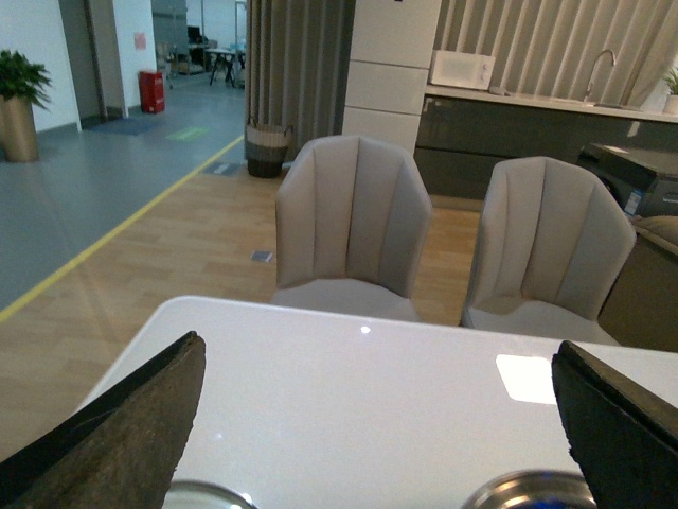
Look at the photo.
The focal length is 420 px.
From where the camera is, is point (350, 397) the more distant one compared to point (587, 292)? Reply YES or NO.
NO
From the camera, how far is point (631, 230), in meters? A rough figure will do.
Around 1.3 meters.
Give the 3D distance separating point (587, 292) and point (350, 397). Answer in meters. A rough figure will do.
My estimate is 1.1 meters.
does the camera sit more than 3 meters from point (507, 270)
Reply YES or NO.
NO
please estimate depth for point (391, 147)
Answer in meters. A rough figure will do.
That's 1.4 meters.
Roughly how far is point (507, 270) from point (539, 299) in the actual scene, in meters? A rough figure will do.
0.2 meters or so.
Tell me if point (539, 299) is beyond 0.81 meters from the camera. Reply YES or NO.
YES
